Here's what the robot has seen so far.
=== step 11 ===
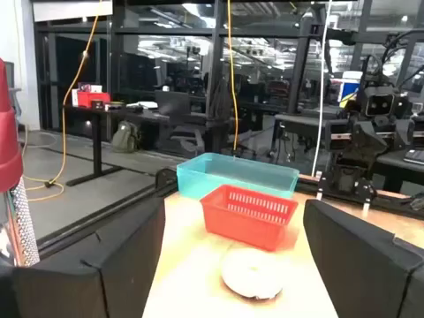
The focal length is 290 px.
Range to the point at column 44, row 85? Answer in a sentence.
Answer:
The camera depth at the point at column 44, row 85 is 4.45 metres.
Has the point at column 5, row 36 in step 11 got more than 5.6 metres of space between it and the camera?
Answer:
no
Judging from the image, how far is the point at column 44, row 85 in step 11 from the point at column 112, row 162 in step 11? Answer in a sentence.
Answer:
Measured in 3D, the distance from the point at column 44, row 85 in step 11 to the point at column 112, row 162 in step 11 is 2.10 metres.
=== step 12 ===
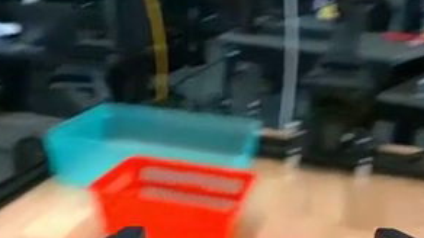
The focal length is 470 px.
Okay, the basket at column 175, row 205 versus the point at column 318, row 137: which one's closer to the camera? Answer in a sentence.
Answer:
Between the basket at column 175, row 205 and the point at column 318, row 137, the one closer to the camera is the basket at column 175, row 205.
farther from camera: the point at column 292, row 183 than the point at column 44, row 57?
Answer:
no
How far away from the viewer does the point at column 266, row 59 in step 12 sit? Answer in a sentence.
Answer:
The camera sees the point at column 266, row 59 in step 12 at a depth of 1.17 metres.
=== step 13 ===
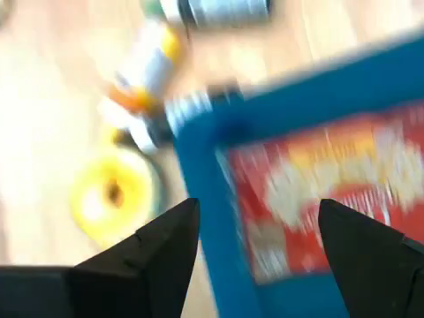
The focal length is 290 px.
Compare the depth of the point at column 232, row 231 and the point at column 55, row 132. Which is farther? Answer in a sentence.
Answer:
Of the two, the point at column 232, row 231 and the point at column 55, row 132, the farther is the point at column 55, row 132.
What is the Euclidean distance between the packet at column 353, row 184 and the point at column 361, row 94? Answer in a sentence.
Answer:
The distance from the packet at column 353, row 184 to the point at column 361, row 94 is 0.07 metres.
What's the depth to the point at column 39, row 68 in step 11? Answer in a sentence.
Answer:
The point at column 39, row 68 in step 11 is at a depth of 4.40 metres.
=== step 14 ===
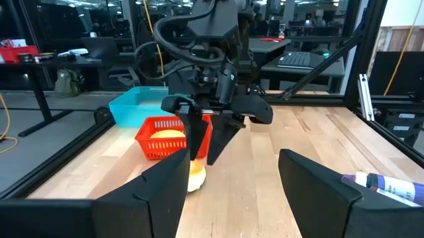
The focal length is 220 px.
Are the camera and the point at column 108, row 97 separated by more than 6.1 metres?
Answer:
no
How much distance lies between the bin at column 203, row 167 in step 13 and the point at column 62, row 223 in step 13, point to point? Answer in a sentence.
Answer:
In the real scene, the bin at column 203, row 167 in step 13 and the point at column 62, row 223 in step 13 are separated by 0.17 metres, point to point.
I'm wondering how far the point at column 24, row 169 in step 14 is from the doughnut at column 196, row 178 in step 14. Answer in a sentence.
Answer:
The vector from the doughnut at column 196, row 178 in step 14 to the point at column 24, row 169 in step 14 has a length of 2.05 metres.
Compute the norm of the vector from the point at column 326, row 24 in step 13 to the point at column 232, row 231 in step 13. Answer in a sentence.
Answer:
A straight line from the point at column 326, row 24 in step 13 to the point at column 232, row 231 in step 13 would be 0.20 metres long.
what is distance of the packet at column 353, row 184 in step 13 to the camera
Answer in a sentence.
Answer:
As far as I can tell, the packet at column 353, row 184 in step 13 is 0.21 metres from the camera.
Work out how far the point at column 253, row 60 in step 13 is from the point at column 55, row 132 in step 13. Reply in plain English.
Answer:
Straight-line distance, the point at column 253, row 60 in step 13 to the point at column 55, row 132 in step 13: 0.22 metres.
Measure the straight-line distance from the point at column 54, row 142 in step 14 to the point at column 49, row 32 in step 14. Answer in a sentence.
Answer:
The vector from the point at column 54, row 142 in step 14 to the point at column 49, row 32 in step 14 has a length of 2.28 metres.
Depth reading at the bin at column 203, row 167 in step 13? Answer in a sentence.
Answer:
From where the picture was taken, the bin at column 203, row 167 in step 13 is about 0.22 metres away.
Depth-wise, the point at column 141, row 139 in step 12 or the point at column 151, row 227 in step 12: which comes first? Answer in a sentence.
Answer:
Between the point at column 141, row 139 in step 12 and the point at column 151, row 227 in step 12, the one more in the foreground is the point at column 151, row 227 in step 12.
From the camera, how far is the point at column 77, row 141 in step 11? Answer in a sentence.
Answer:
The distance between the camera and the point at column 77, row 141 in step 11 comes out to 4.34 metres.
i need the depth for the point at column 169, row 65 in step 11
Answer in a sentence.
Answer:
In camera coordinates, the point at column 169, row 65 in step 11 has a depth of 3.83 metres.
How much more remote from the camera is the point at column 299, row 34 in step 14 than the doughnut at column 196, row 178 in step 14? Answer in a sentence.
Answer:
The point at column 299, row 34 in step 14 sits deeper in the scene than the doughnut at column 196, row 178 in step 14, by 2.84 metres.
